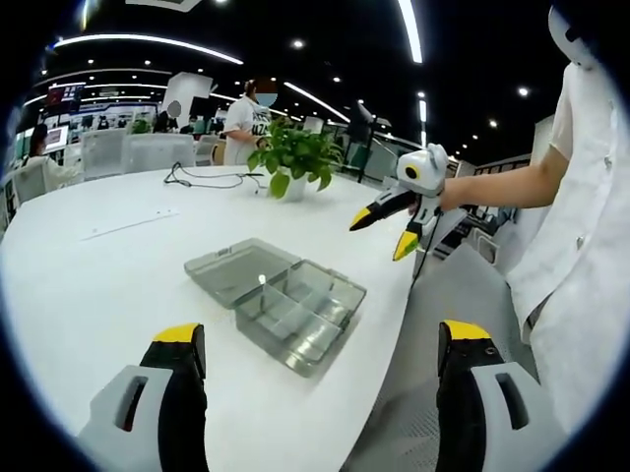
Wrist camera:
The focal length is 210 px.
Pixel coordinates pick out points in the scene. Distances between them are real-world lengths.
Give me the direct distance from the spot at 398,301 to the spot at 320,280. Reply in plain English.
Measured point to point, the spot at 398,301 and the spot at 320,280 are 6.4 inches apart.
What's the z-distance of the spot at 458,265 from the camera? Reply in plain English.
The spot at 458,265 lies at roughly 12.6 inches from the camera.
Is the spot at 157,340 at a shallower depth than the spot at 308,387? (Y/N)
Y.
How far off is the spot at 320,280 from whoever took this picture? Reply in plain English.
The distance between the lens and the spot at 320,280 is 13.0 inches.
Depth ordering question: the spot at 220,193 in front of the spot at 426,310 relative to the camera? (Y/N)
N.
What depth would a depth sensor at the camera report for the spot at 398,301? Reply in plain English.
In camera coordinates, the spot at 398,301 has a depth of 14.4 inches.
